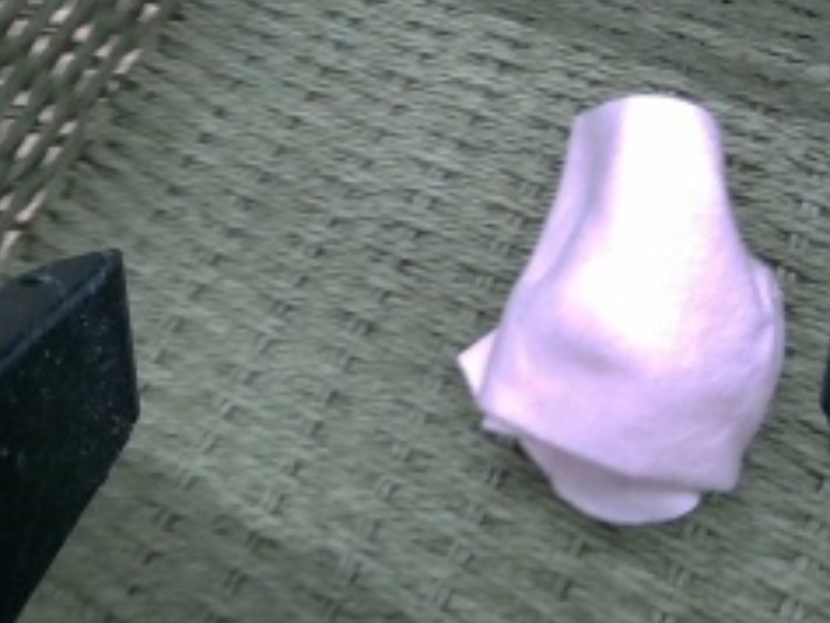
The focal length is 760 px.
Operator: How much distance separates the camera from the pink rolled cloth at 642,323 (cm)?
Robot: 15.7
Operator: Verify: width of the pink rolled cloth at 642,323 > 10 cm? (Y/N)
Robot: N
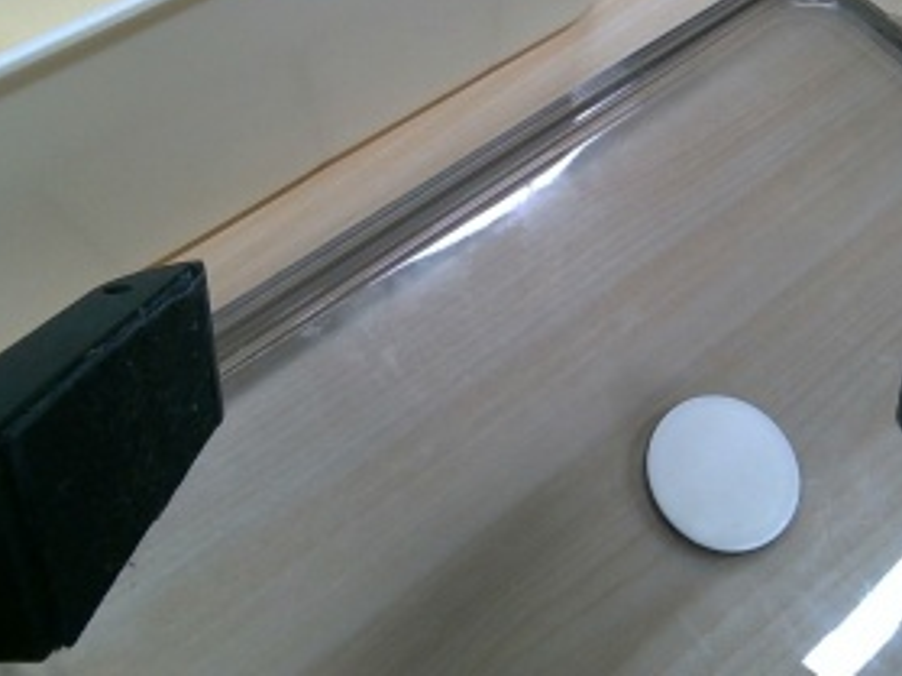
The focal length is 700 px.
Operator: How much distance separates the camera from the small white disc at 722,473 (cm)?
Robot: 15.7
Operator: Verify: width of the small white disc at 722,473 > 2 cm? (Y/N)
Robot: Y
